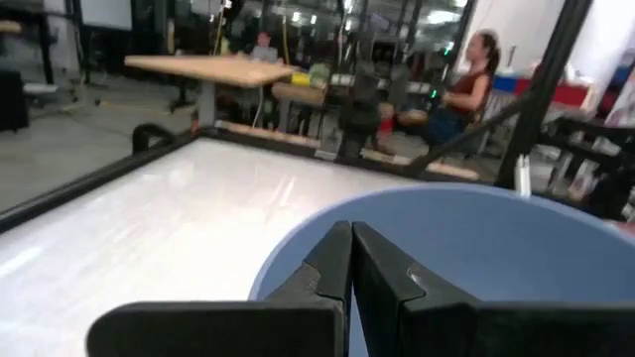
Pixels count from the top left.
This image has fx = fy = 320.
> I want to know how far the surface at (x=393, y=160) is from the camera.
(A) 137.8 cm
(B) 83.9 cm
(B)
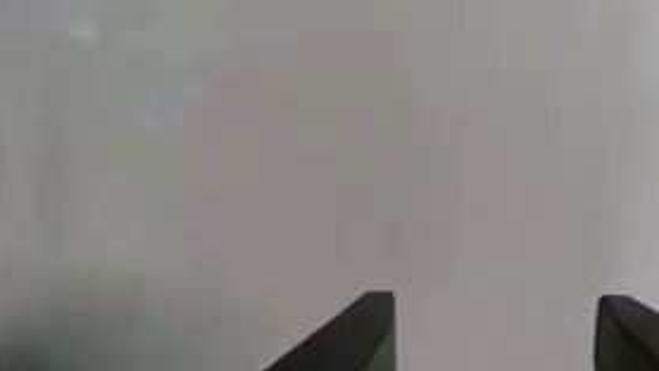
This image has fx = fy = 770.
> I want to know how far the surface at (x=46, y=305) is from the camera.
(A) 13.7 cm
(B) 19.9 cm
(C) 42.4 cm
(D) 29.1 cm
(C)
